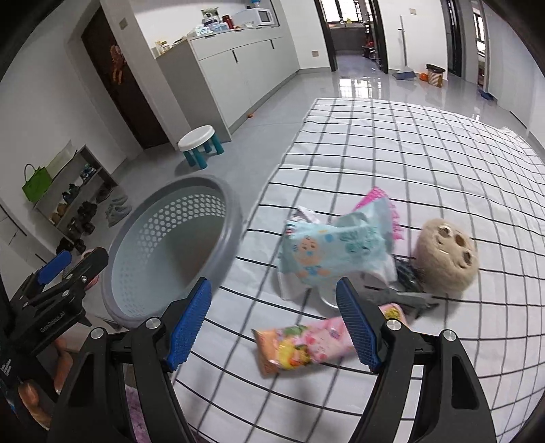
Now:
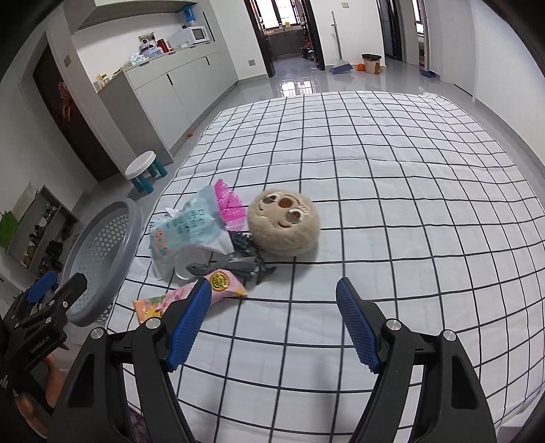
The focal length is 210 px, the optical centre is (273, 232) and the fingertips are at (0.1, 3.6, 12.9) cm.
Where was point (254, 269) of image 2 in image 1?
[424, 305]
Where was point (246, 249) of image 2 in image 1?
[410, 280]
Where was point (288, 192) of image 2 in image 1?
[458, 228]
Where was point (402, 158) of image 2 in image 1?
[508, 204]
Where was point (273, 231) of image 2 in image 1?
[454, 270]
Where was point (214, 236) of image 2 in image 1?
[380, 259]
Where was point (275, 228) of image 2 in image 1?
[455, 268]
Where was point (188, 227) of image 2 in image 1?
[365, 248]
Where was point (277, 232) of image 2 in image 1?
[457, 272]
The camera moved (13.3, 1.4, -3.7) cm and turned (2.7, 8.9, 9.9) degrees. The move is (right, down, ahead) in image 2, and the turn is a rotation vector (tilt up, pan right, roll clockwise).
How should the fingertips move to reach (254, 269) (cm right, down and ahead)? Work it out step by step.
In image 1: (424, 305)
Lens distortion: too large to triangulate
Depth by eye ≈ 18.8 cm
Right of the camera = (x − centre x) × depth ÷ focal length = (254 − 273) × 18.8 ÷ 210 = -1.7 cm
Down from the camera = (y − centre y) × depth ÷ focal length = (269 − 232) × 18.8 ÷ 210 = 3.3 cm
Offset = (right, down, depth) − fingertips = (-1.7, 3.3, 18.8) − (0.1, 3.6, 12.9) = (-1.8, -0.3, 5.9) cm
Would the fingertips close on that exact spot? no
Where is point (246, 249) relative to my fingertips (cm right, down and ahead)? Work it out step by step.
In image 1: (410, 280)
Lens distortion: too large to triangulate
Depth by eye ≈ 20.8 cm
Right of the camera = (x − centre x) × depth ÷ focal length = (246 − 273) × 20.8 ÷ 210 = -2.7 cm
Down from the camera = (y − centre y) × depth ÷ focal length = (249 − 232) × 20.8 ÷ 210 = 1.7 cm
Offset = (right, down, depth) − fingertips = (-2.7, 1.7, 20.8) − (0.1, 3.6, 12.9) = (-2.8, -1.9, 7.9) cm
Would the fingertips close on that exact spot? no
